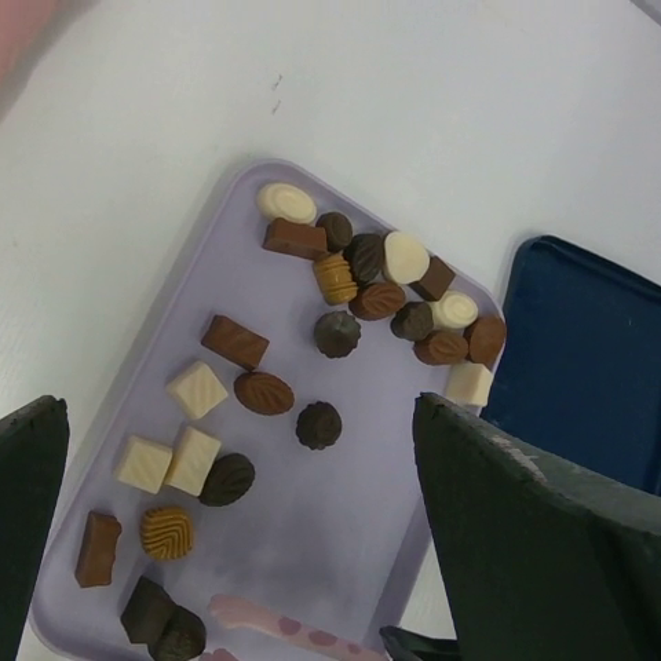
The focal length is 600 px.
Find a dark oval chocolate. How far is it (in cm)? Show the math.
Pixel: (230, 478)
Edges: (216, 506), (241, 455)
Apparent size = √((241 − 216)² + (506 − 455)²) = 57 px
True size ≈ 3.2 cm
Depth = focal length × true size ÷ apparent size = 600 × 3.2 ÷ 57 = 33.7 cm
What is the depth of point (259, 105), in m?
0.376
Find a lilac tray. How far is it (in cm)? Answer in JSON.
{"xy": [311, 547], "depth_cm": 36.7}
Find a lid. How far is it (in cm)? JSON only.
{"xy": [591, 389], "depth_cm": 44.9}
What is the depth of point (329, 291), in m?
0.370
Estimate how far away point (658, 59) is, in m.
0.499
